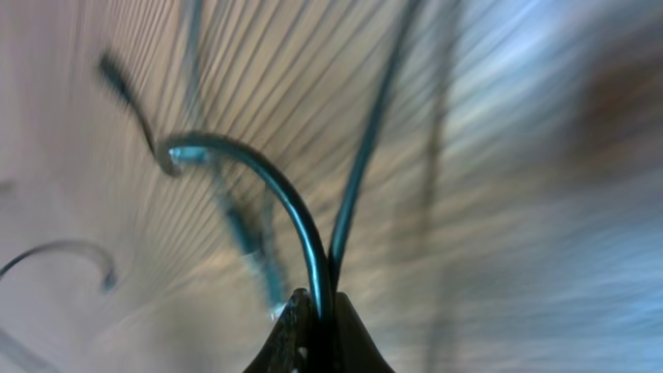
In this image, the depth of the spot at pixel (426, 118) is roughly 112 mm.
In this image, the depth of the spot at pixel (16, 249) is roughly 728 mm.
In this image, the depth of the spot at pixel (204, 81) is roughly 178 mm.
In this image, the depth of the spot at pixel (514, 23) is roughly 89 mm.
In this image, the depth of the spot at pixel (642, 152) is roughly 81 mm.
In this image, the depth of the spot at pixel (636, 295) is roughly 91 mm.
